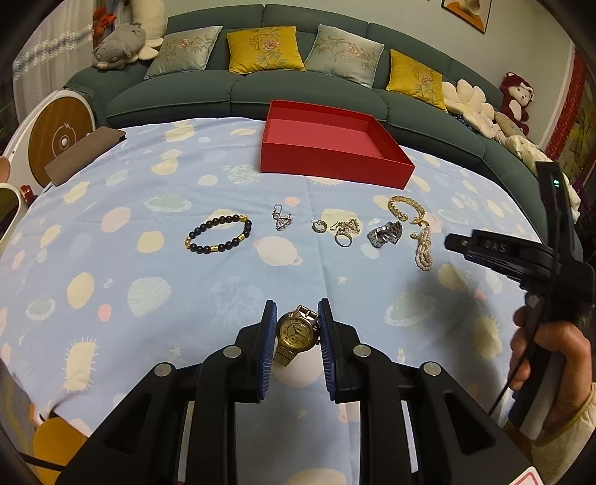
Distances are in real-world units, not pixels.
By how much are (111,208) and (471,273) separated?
1.691ft

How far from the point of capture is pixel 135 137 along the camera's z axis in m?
0.36

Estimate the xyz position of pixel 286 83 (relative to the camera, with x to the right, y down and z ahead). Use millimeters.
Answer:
(-56, -733, 823)

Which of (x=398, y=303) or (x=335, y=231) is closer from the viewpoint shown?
(x=398, y=303)

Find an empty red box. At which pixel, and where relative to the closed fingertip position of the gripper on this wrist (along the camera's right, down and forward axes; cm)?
[328, 140], offset (5.9, -25.9, 29.8)

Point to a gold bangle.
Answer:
(405, 208)

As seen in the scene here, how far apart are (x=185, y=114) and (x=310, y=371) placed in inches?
42.80

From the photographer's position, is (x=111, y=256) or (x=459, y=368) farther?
(x=111, y=256)

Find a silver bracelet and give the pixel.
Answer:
(385, 232)

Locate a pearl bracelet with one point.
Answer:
[424,250]

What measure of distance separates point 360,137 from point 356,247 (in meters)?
0.34

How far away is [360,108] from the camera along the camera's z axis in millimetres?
853

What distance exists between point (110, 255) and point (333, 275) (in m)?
0.25

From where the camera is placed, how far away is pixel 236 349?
0.245 ft

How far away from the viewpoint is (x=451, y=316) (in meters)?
0.21

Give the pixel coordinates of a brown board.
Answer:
(84,155)

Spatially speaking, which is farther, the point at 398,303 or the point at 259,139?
the point at 259,139

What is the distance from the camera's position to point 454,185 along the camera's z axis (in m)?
0.42

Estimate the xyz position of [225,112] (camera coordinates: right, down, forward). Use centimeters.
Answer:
(-32.4, -60.6, 84.6)

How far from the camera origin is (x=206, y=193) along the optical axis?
282 millimetres

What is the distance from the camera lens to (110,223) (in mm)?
225

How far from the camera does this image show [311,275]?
0.23 meters

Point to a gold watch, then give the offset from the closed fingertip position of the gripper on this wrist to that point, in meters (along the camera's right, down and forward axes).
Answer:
(297,332), offset (-0.001, 0.005, -0.024)
